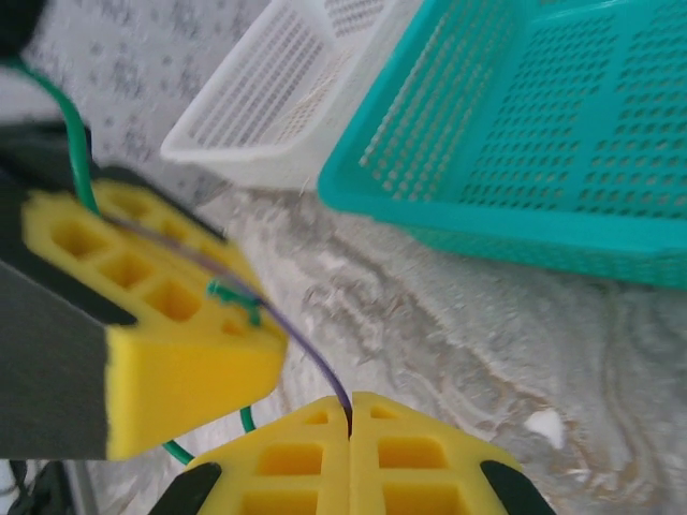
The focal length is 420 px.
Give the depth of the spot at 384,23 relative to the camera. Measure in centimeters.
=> Roughly 37.3 cm.
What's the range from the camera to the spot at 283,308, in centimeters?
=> 39.6 cm from the camera.
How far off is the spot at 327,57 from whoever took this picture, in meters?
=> It's roughly 0.626 m from the lens.
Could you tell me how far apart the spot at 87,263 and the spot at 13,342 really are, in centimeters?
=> Just about 1.9 cm.
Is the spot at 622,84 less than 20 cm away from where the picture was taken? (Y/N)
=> N.
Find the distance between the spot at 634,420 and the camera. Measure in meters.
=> About 0.215 m.
